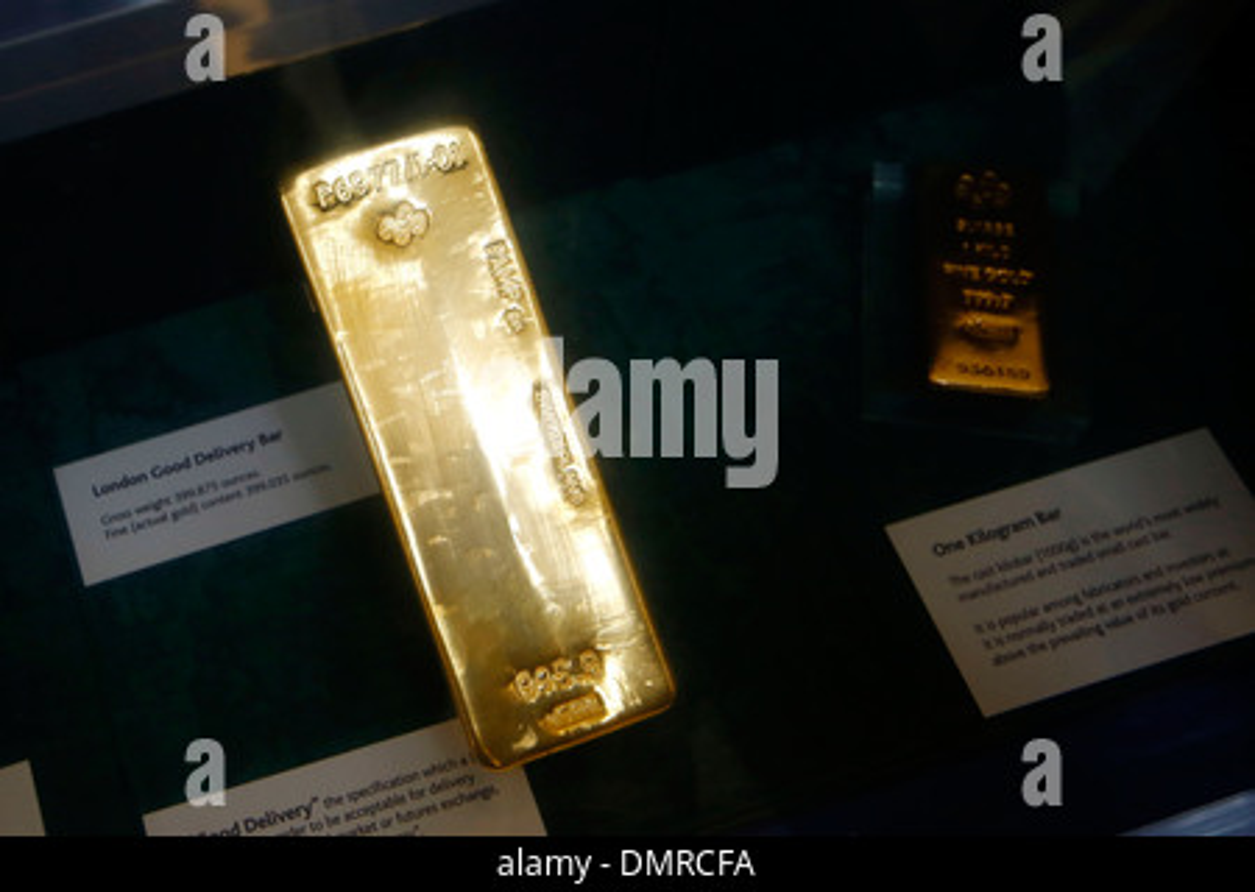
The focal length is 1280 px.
> what length is the white information label near (372, 795)
Answer in centimetres.
15.0 cm
> For this image, determine the depth of the white information label near (372, 795). Answer in centimetres.
49.9 cm
